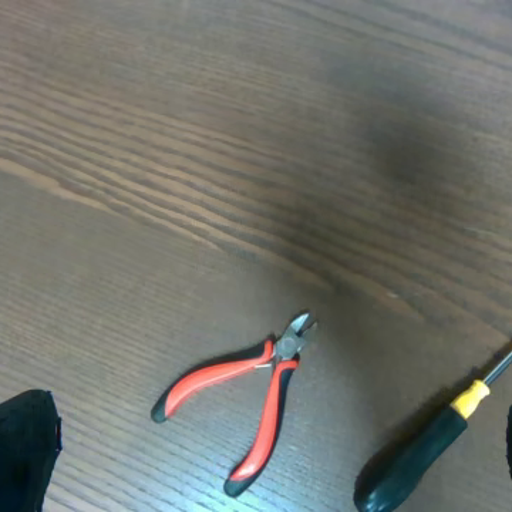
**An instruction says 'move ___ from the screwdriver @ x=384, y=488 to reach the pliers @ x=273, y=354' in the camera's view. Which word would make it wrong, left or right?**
right

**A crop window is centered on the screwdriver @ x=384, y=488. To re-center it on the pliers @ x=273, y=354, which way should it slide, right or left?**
left

